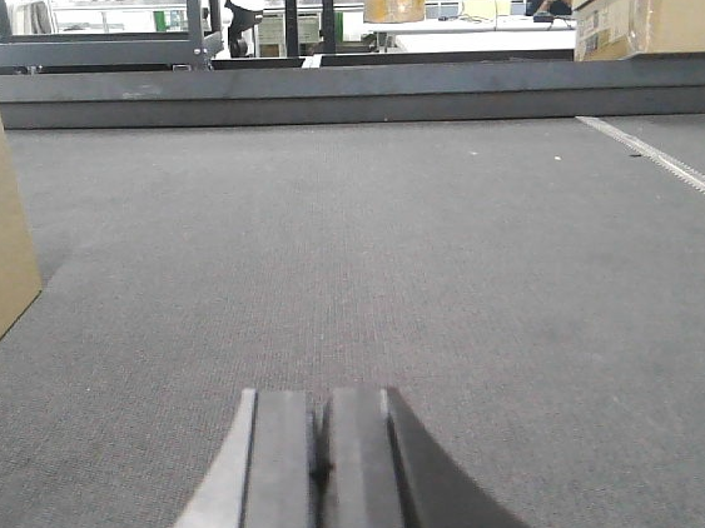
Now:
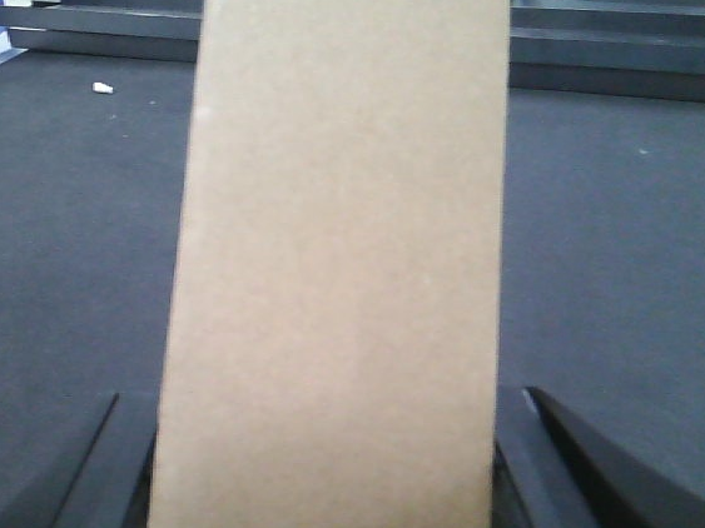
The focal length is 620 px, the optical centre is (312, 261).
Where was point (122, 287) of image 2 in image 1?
out of view
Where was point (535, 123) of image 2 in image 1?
[364, 145]
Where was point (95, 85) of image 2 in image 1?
out of view
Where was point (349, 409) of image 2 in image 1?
out of view
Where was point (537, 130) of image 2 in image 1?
[368, 149]
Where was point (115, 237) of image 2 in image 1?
out of view
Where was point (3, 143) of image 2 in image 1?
out of view
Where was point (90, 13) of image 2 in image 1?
out of view
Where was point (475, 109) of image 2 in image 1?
out of view
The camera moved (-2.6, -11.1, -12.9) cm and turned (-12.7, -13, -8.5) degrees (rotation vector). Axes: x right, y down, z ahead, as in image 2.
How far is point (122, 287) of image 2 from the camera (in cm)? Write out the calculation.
Same point in image 1: out of view, so can't triangulate
Depth ≈ 61.6 cm
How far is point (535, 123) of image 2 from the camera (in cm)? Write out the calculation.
Same point in image 1: (364, 145)
Lens distortion: small
Without the rotation = (364, 145) rotated by (12.7, 13, 8.5) degrees = (550, 5)
Disparity in y = 5 - 123 = -118 px
Pixels from centre = 5 - 261 = -256 px
Depth = (focal length × move down - pixels from centre × move ahead) / disparity = (620 × (-11.1) - (-256) × (-12.9)) / (-118) = (-6882 - 3302.4) / (-118) = -10184.4 / (-118) = 86.3 cm
